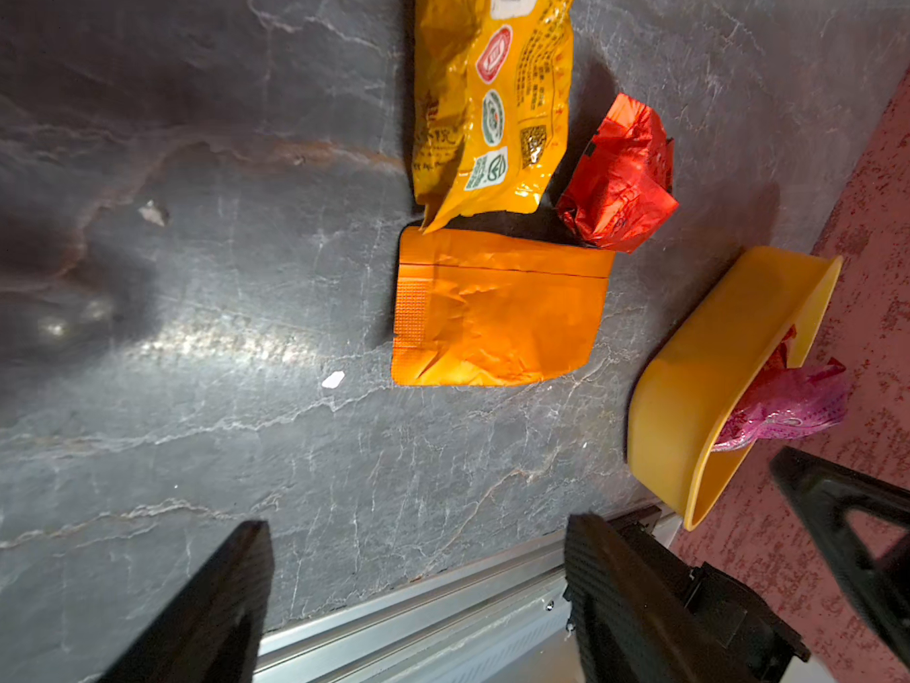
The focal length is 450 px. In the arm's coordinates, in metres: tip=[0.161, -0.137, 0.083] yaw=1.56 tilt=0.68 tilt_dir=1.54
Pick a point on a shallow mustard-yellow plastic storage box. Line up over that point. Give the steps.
Shallow mustard-yellow plastic storage box: pixel (771, 295)
Where the gripper would land: (275, 361)
Gap right in the picture ≈ 0.380 m
Gap up in the picture ≈ -0.088 m, ignoring height (the point only appears above the landing spot because of the viewpoint)
Picture right, in the arm's axes = (cos(yaw), sin(yaw)) = (cos(1.56), sin(1.56)) = (0.011, 1.000)
Picture up, in the arm's axes = (-sin(yaw), cos(yaw)) = (-1.000, 0.011)
Move = gap right × picture right + gap up × picture up = 0.380 × (0.011, 1.000) + (-0.088) × (-1.000, 0.011) = (0.092, 0.379) m
New position = tip + move = (0.161, -0.137) + (0.092, 0.379) = (0.253, 0.242) m
Distance to move = √(0.092² + 0.379²) = 0.390 m
Lined up before the move (within 0.02 m)? 0.390 ≥ 0.02, so no
